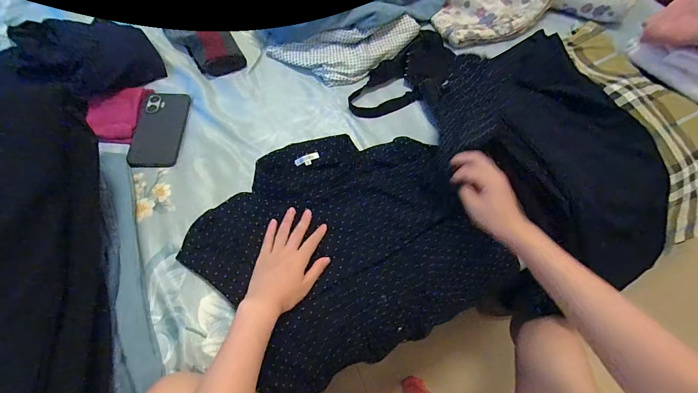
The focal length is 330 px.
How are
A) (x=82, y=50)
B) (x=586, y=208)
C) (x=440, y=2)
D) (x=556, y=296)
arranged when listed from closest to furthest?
1. (x=556, y=296)
2. (x=586, y=208)
3. (x=82, y=50)
4. (x=440, y=2)

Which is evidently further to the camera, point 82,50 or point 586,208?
point 82,50

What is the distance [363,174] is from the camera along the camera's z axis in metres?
0.56

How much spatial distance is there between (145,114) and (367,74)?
43.0 cm

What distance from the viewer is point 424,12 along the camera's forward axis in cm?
78.5

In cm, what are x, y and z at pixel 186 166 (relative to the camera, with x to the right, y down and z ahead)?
(-27.8, -5.1, 56.7)

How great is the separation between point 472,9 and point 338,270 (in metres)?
0.68

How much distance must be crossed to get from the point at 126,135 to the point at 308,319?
17.81 inches

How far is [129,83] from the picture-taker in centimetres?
61.8

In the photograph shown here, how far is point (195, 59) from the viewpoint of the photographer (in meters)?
0.67

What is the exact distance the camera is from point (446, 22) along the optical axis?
0.77m

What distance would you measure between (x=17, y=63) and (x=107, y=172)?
0.31m

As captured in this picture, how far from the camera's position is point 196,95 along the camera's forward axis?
0.63 m

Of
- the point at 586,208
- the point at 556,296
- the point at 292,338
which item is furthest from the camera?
the point at 586,208

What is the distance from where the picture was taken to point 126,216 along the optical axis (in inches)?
19.03

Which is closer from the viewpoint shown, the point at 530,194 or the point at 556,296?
the point at 556,296

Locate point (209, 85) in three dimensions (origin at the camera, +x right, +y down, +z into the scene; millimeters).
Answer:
(-274, -217, 649)

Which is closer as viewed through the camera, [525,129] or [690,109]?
[525,129]

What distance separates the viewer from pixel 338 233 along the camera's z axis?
507 millimetres

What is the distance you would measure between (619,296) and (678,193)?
398 millimetres

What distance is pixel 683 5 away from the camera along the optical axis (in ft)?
2.00

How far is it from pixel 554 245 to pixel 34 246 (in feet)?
1.86

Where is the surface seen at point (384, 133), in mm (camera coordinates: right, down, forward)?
(66, -118, 623)
